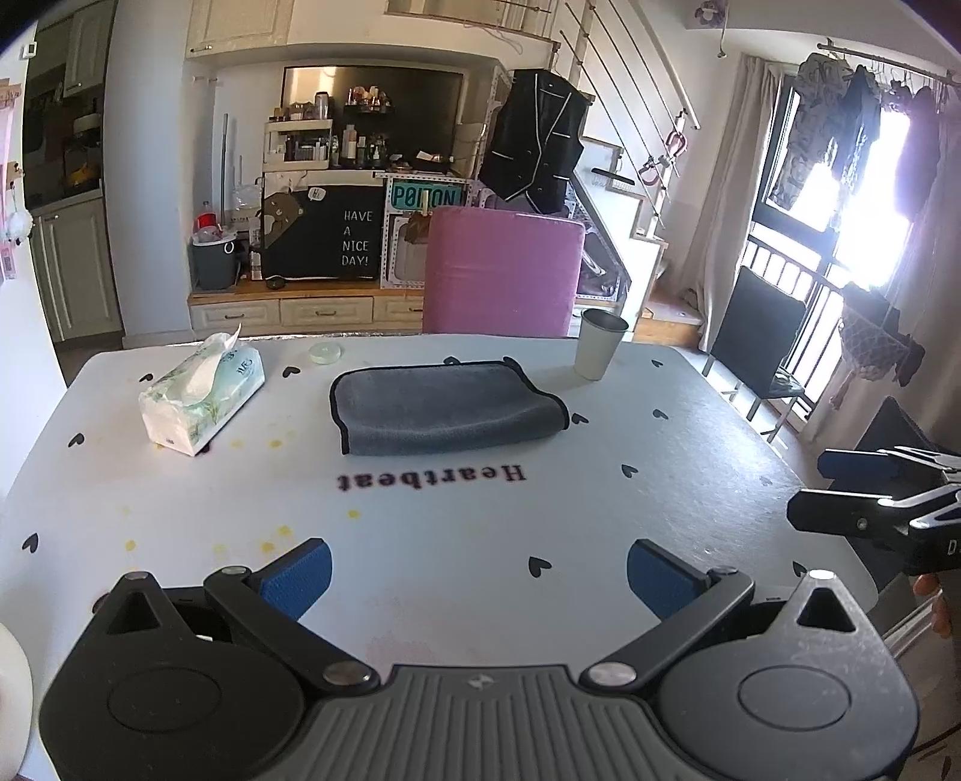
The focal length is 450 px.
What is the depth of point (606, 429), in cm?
63.6
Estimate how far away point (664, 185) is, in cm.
205.9
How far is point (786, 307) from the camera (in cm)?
144.8
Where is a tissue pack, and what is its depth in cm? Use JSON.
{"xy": [202, 391], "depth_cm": 46.5}
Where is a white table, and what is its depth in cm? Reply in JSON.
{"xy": [421, 529], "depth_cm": 44.9}
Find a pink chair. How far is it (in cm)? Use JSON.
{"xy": [502, 277], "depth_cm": 196.6}
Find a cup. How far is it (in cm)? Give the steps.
Location: (598, 352)
Edges: (579, 336), (614, 353)
Span in pixels = sqrt((614 - 579)^2 + (353 - 336)^2) = 39 px
Actual span ≈ 6.4 cm
Depth = focal length * actual span / span in pixels = 450 * 6.4 / 39 = 73.8 cm
